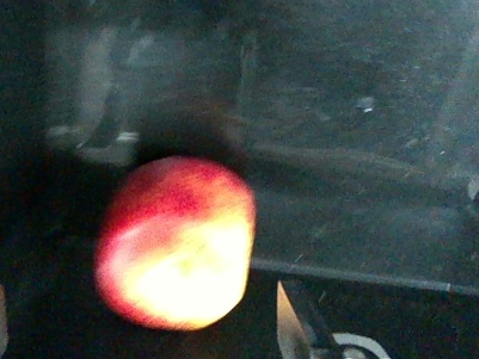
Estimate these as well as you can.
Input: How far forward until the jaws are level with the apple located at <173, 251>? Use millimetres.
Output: approximately 33 mm
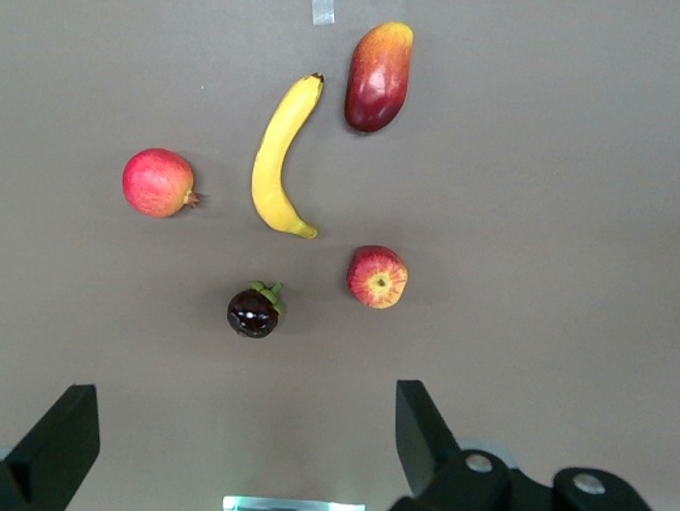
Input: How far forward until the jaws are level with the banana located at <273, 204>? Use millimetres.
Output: approximately 417 mm
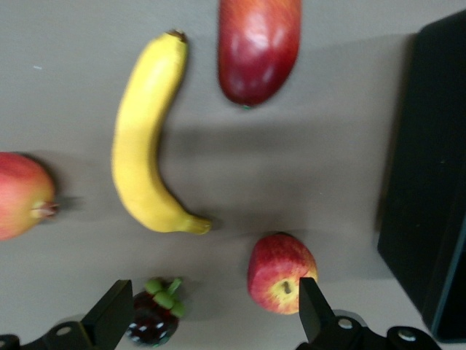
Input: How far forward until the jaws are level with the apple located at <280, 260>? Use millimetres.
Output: approximately 92 mm
